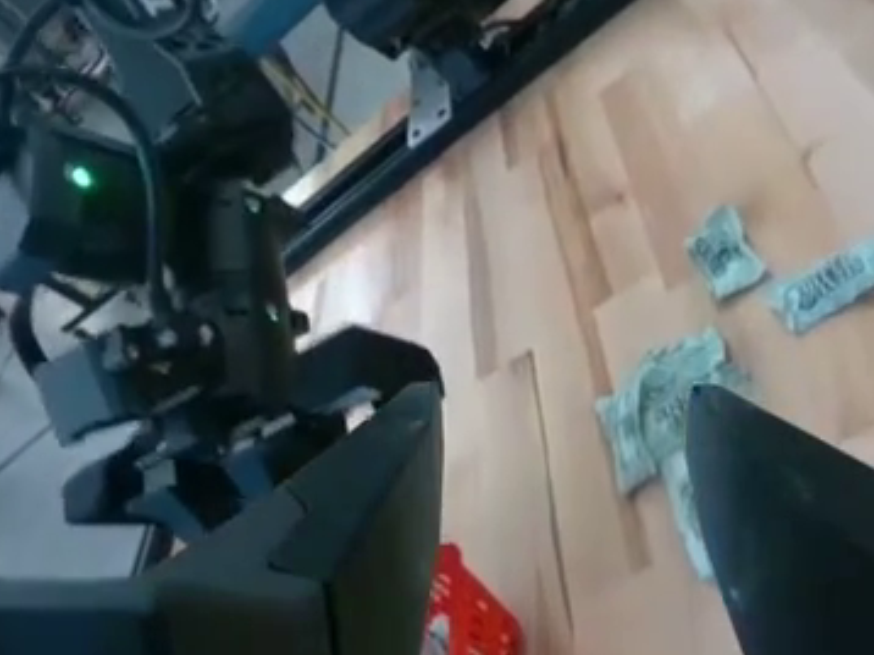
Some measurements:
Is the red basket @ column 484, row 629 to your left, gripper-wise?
yep
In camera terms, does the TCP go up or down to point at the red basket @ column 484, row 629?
down
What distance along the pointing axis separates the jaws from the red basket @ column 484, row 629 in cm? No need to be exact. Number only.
16
